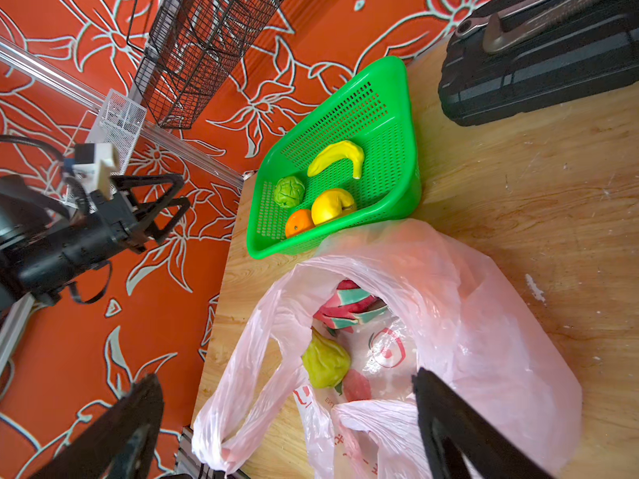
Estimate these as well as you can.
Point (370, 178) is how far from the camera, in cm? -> 49.8 cm
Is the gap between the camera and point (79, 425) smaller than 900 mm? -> yes
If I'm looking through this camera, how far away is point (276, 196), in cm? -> 59.7 cm
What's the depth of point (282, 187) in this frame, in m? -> 0.586 m
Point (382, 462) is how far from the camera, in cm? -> 27.6 cm
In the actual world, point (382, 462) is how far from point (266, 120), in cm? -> 71.0 cm
